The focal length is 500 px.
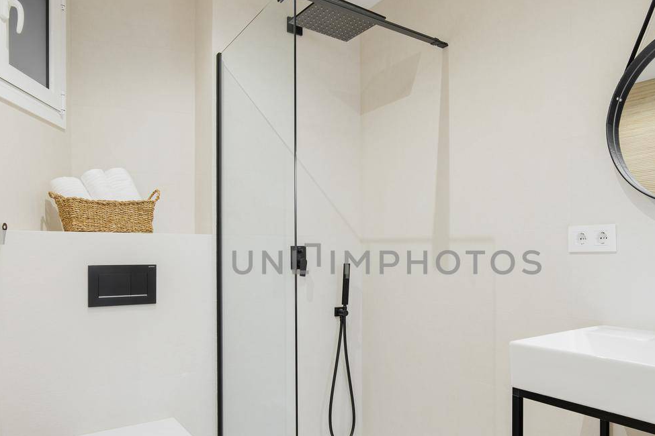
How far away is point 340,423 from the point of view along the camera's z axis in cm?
270

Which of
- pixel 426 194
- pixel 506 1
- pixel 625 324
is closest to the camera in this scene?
pixel 625 324

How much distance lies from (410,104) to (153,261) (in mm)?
1404

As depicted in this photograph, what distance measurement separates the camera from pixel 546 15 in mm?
1832

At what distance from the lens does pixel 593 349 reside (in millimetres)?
1398

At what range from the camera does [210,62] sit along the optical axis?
252 centimetres

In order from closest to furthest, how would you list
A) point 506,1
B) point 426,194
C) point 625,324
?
point 625,324 < point 506,1 < point 426,194

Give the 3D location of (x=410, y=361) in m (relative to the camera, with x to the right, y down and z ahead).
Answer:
(0.42, 0.72, 2.43)

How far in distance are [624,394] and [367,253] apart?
1.78 meters

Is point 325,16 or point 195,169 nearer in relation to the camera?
point 325,16

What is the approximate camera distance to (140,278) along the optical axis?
226 centimetres

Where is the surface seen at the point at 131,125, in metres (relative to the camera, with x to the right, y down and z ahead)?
(-0.95, -0.44, 2.65)

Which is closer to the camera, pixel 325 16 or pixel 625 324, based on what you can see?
pixel 625 324

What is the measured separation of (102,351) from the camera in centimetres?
218

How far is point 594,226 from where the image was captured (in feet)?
5.30

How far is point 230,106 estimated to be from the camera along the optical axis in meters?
2.34

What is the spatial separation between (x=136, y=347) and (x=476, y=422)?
4.93 feet

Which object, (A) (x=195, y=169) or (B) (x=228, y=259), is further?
(A) (x=195, y=169)

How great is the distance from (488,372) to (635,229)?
0.85m

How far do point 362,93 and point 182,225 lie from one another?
1212mm

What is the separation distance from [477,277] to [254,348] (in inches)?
38.2

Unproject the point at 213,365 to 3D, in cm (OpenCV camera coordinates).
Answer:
(-53, 70, 240)

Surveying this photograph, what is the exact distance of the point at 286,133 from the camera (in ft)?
5.75
